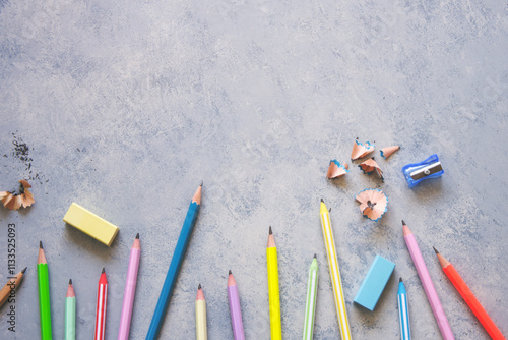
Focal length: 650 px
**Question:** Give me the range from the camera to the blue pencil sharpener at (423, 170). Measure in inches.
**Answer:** Roughly 16 in from the viewpoint.

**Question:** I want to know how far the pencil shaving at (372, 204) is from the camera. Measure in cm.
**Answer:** 41 cm, roughly.

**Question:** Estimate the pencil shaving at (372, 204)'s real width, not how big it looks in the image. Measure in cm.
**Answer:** Best guess: 2 cm.

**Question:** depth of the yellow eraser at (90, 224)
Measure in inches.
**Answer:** Roughly 16 in.

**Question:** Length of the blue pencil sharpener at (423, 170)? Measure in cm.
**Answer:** Roughly 2 cm at its longest.

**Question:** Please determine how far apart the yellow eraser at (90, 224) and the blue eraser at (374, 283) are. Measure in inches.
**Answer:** Looks like 7 in.

